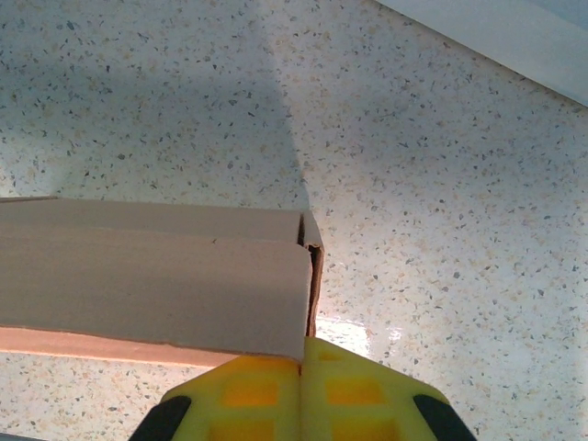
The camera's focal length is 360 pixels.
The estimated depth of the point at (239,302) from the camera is 8.8 centimetres.
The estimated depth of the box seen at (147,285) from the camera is 9.0 centimetres.
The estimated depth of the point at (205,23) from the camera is 19.3 centimetres.
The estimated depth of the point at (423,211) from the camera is 20.3 centimetres.
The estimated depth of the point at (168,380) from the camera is 22.3 centimetres.
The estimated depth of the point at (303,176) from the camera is 20.2 centimetres.
